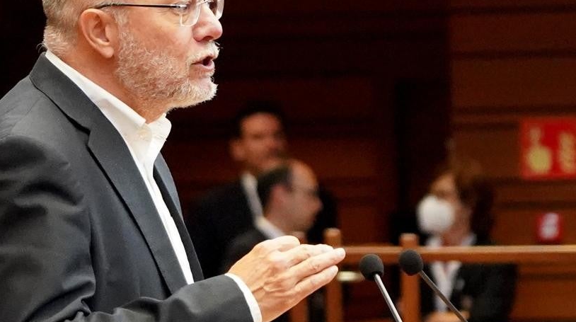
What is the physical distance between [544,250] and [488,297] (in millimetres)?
1071

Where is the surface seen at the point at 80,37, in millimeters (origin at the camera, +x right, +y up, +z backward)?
(-325, 194, -4115)

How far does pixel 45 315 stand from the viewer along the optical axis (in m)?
3.48

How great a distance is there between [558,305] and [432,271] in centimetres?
428

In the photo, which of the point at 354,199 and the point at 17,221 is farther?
the point at 354,199

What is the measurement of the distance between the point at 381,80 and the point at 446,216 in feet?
19.2

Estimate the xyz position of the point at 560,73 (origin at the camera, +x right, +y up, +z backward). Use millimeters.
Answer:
(1565, 501, -15091)

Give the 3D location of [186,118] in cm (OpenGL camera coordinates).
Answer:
(-67, 28, -1735)

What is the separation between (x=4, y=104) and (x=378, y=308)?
45.3 ft

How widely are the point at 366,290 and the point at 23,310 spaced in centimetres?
1391

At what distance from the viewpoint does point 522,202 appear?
49.4 feet

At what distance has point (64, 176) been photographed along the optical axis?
3.67 meters

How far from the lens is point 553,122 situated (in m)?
14.9

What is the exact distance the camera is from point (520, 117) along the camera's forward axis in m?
15.0

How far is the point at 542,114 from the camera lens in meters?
15.0

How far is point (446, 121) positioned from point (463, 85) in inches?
94.7

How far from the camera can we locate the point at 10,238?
3549 millimetres

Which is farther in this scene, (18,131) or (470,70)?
(470,70)

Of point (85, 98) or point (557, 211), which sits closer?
point (85, 98)

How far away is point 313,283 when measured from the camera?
3705 millimetres

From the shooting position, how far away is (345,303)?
1399 cm
